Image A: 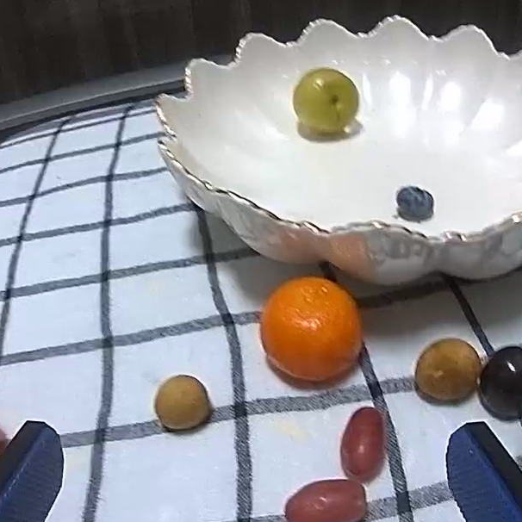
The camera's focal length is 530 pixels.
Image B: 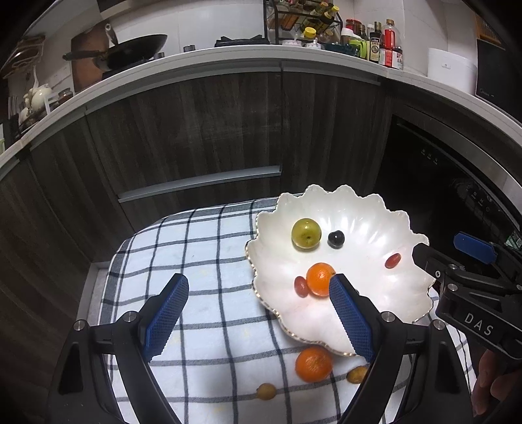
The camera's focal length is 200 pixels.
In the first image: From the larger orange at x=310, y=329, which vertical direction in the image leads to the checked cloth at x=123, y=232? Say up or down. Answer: up
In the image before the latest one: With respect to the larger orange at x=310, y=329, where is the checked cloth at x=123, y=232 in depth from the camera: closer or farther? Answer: farther
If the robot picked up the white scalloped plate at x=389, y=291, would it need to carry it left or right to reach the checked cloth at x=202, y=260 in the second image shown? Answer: left
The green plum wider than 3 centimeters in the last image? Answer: yep
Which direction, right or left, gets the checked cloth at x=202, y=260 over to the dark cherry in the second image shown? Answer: right
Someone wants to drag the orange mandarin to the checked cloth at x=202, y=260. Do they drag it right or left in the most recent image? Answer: left
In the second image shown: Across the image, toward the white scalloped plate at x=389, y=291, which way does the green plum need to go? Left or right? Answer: right
